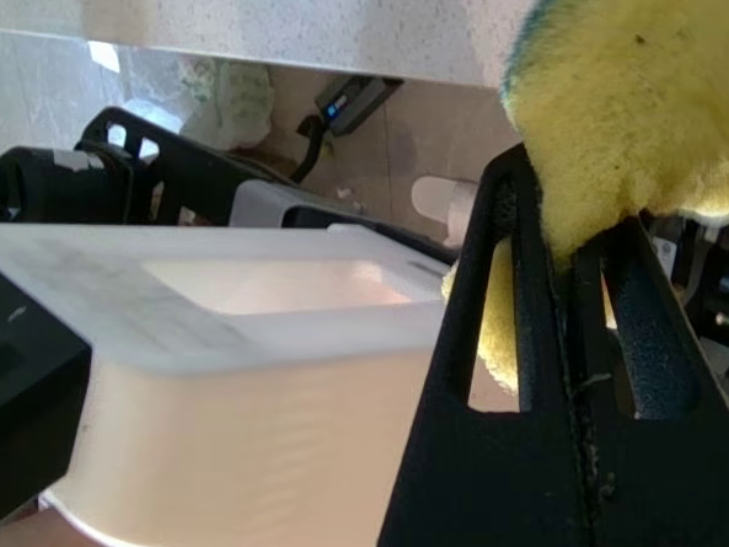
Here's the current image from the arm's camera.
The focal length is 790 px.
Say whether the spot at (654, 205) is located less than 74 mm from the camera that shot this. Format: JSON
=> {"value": false}
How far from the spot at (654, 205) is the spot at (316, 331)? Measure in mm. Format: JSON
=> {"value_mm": 207}
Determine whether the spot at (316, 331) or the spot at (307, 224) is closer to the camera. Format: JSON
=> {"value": "spot at (316, 331)"}
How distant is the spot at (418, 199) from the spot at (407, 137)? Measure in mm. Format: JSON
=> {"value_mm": 145}
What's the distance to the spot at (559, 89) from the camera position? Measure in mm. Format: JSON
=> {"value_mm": 118}
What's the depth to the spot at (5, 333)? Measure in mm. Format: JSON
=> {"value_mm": 266}
